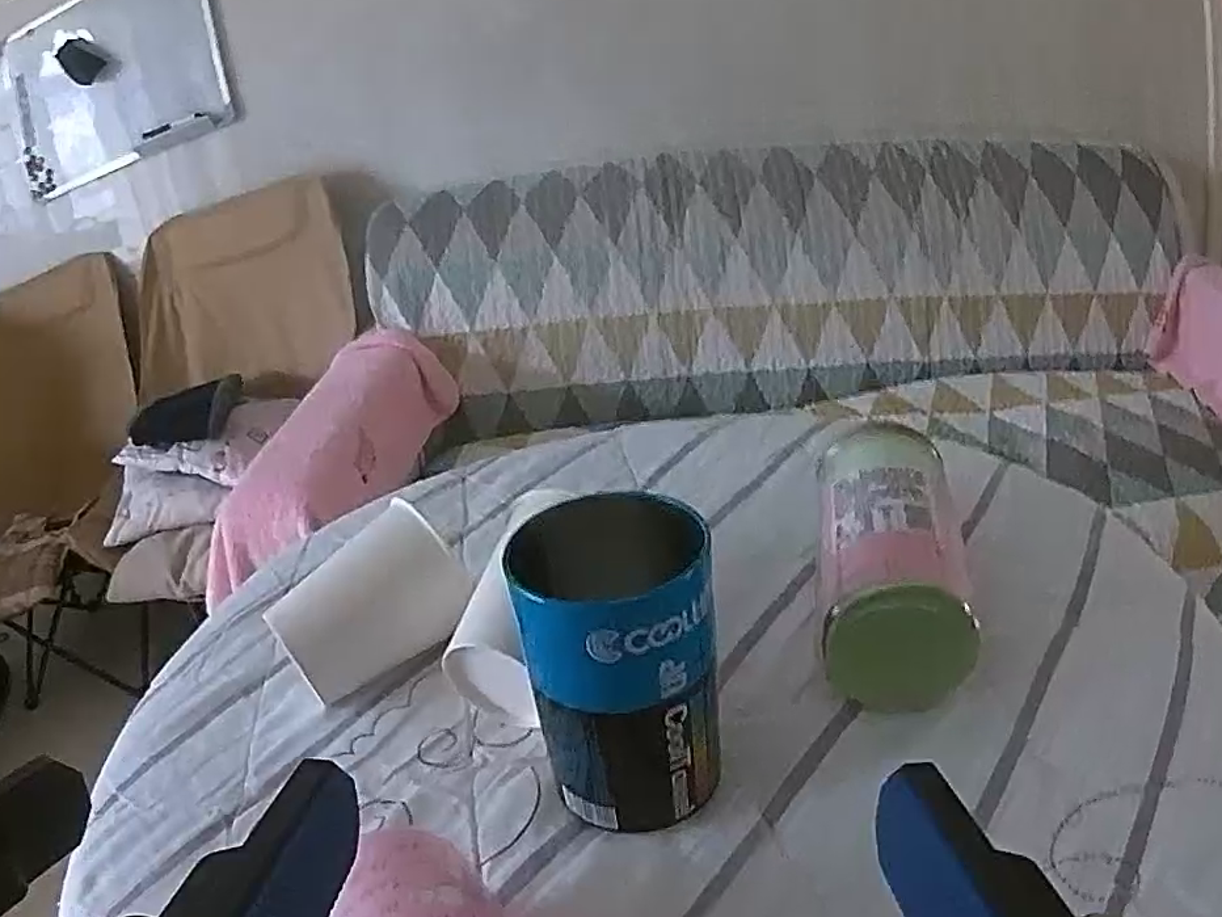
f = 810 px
Toward which side of the image, left or right, must the green lid located at x=901, y=646 move to be horizontally centred? Left
The green lid located at x=901, y=646 doesn't move. Which way, right or left, does the blue can located at x=639, y=745 need to travel in the image to reach it? Right
is the blue can located at x=639, y=745 less than 3.1 centimeters across
(yes/no) No
